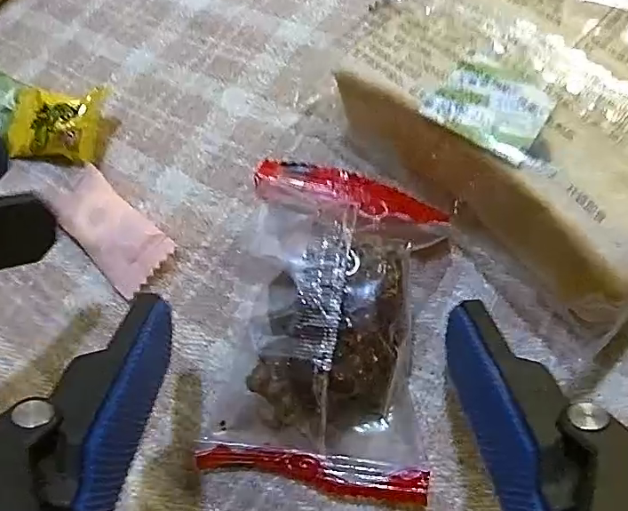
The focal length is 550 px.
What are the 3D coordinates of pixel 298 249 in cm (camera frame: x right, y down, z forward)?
(-0.4, -0.1, 13.0)

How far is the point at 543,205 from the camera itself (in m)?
0.123

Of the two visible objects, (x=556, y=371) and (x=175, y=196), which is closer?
(x=556, y=371)

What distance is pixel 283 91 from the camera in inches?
7.18

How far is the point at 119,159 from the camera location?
17.6 cm

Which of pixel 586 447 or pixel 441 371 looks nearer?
pixel 586 447

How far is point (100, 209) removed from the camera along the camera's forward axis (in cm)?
16.4

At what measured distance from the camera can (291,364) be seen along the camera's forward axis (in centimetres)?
12.2

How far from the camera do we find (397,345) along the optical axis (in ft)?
0.416

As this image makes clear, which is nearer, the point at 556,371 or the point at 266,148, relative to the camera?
the point at 556,371

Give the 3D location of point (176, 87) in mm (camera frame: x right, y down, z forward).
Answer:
(-50, -60, 188)

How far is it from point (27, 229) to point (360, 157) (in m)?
0.100

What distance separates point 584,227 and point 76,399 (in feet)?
0.369

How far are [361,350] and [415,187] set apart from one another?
0.193 feet

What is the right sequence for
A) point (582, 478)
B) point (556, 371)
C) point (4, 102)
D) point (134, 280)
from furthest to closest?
point (4, 102), point (134, 280), point (556, 371), point (582, 478)

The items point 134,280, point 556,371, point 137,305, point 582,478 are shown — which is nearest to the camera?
point 582,478

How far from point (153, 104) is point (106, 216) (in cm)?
4.8

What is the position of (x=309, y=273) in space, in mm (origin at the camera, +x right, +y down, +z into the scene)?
(-1, 4, 126)

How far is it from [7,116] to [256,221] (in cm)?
11.5

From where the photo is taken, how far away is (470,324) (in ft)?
0.362

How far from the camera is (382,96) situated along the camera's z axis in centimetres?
14.4

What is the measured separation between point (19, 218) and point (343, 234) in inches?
3.07

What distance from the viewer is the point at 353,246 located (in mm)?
126
